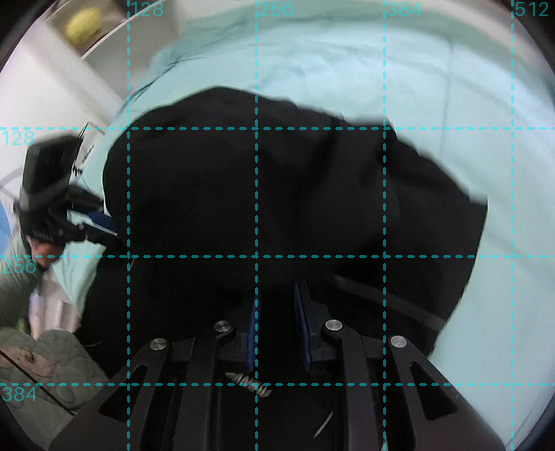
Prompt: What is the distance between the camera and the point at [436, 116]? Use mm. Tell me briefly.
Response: 264 mm from the camera.

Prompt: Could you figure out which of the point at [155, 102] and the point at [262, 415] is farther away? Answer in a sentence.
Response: I think the point at [155, 102].

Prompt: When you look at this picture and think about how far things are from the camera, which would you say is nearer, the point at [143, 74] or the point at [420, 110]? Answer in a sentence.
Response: Pretty sure it's the point at [420, 110].

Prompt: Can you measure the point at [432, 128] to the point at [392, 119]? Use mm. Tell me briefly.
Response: Straight line: 73 mm.

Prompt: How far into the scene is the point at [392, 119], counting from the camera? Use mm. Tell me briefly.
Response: Maybe 291 mm.

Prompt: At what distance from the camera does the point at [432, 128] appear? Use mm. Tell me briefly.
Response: Maybe 263 mm.

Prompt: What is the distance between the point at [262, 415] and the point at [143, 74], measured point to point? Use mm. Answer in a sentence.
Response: That's roughly 1356 mm.

